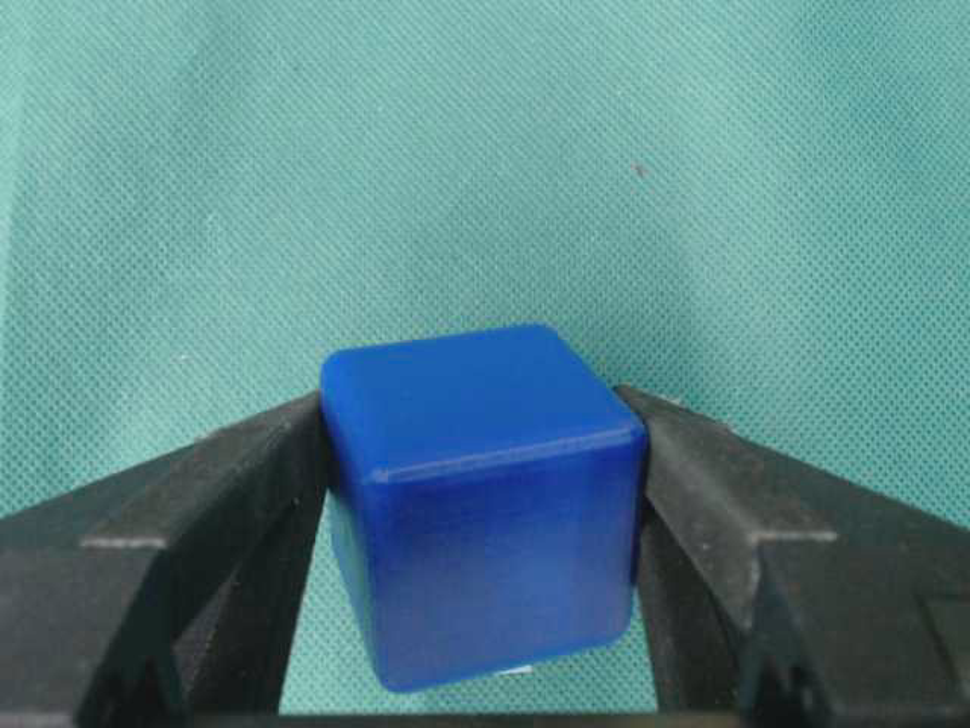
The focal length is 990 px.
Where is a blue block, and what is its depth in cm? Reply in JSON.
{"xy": [484, 508], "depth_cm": 12.7}
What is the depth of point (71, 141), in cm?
19.6
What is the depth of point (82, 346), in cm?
19.1
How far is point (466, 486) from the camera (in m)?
0.125
